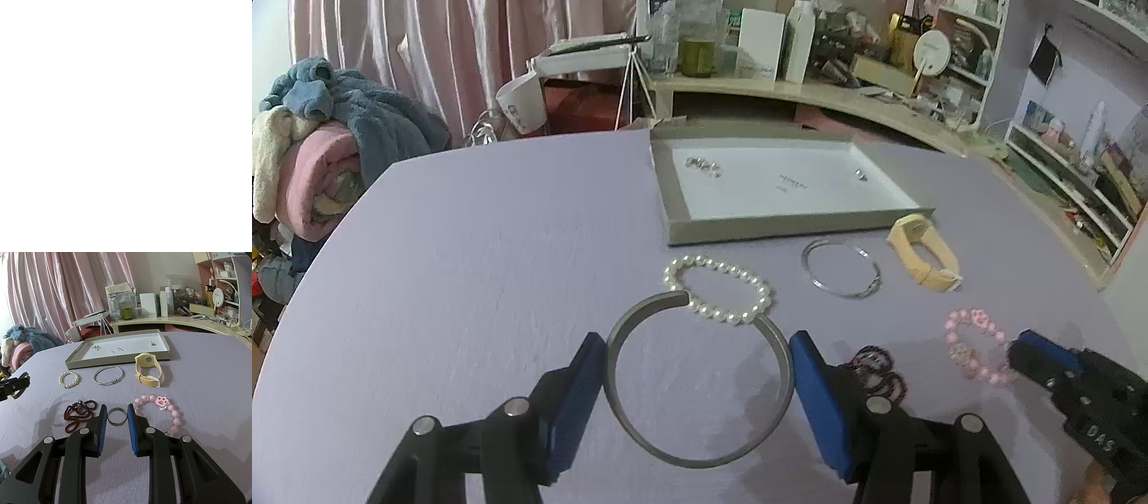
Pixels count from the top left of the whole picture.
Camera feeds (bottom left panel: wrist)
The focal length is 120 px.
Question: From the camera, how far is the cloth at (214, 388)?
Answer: Looks like 7.7 in.

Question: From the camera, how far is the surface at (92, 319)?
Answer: Looks like 28.2 in.

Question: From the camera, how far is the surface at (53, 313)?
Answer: Looks like 38.9 in.

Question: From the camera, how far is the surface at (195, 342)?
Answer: Looks like 14.1 in.

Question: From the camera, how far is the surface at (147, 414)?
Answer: Looks like 7.2 in.

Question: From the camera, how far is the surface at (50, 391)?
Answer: Looks like 10.5 in.

